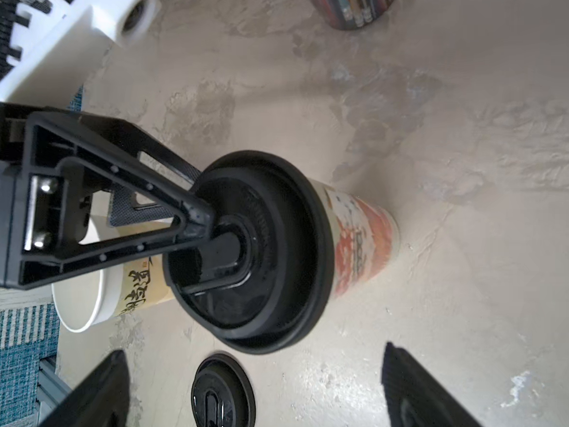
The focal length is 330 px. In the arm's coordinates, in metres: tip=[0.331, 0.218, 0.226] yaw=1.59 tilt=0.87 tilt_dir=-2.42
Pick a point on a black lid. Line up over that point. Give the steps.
Black lid: pixel (222, 389)
Spot straight below the gripper: (420, 292)
Offset right in the picture ~ -0.202 m
Offset up in the picture ~ -0.111 m
Picture right, in the arm's axes = (cos(yaw), sin(yaw)) = (cos(1.59), sin(1.59)) = (-0.019, 1.000)
Picture up, in the arm's axes = (-sin(yaw), cos(yaw)) = (-1.000, -0.019)
Move = offset right * picture right + offset up * picture up = -0.202 * (-0.019, 1.000) + (-0.111) * (-1.000, -0.019) = (0.115, -0.200) m
Target = tip + move = (0.331, 0.218) + (0.115, -0.200) = (0.446, 0.018) m
Distance to move = sqrt(0.115**2 + (-0.200)**2) = 0.231 m
Already lined up (within 0.02 m)? 0.231 >= 0.02, so no
